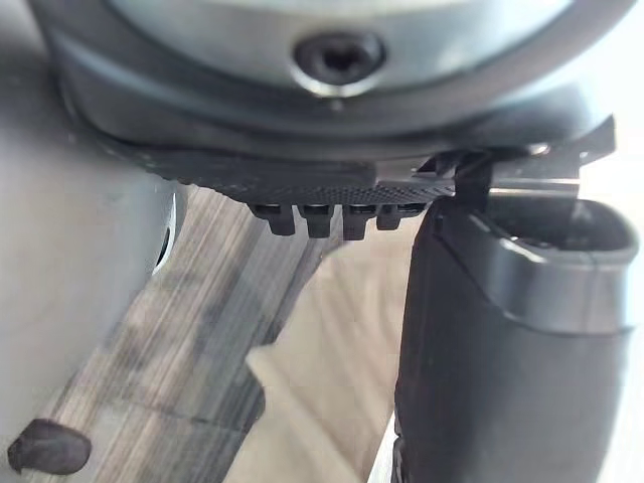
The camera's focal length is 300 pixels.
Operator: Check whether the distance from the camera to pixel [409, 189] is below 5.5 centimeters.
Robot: no
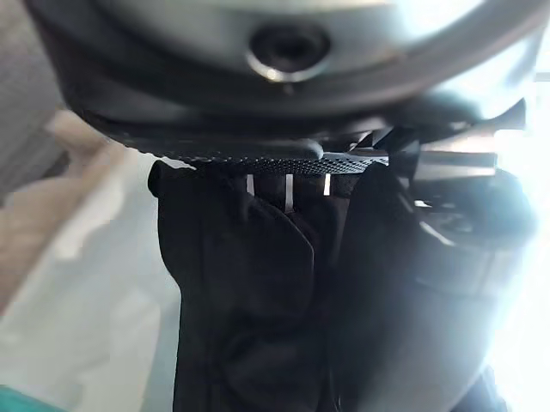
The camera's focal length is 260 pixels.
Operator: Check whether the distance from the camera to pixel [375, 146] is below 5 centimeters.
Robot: no
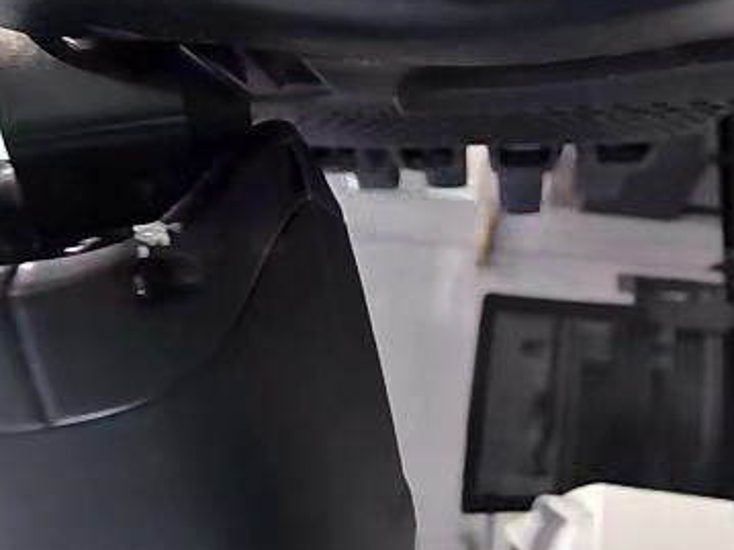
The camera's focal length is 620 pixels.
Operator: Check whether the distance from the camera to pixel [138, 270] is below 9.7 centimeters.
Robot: yes
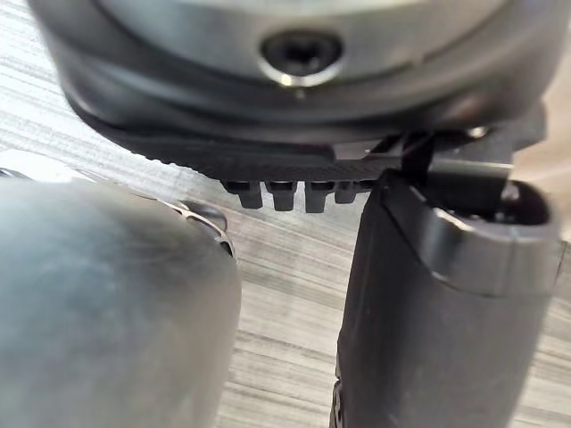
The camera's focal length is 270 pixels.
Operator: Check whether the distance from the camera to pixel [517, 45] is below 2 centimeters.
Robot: no
